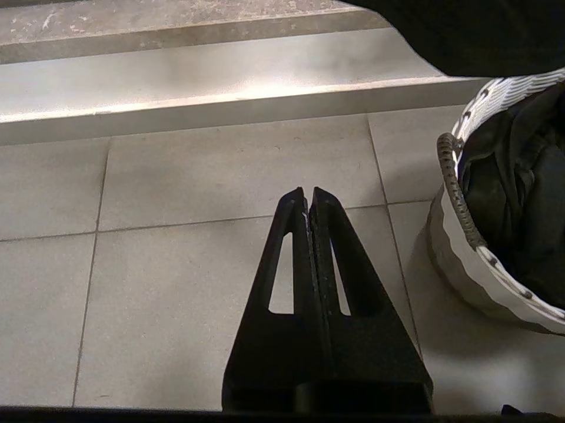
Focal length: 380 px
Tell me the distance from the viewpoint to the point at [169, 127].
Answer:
It's 854mm away.
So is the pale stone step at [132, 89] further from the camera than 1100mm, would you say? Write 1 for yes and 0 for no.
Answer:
0
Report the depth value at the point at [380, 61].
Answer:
764mm, roughly.
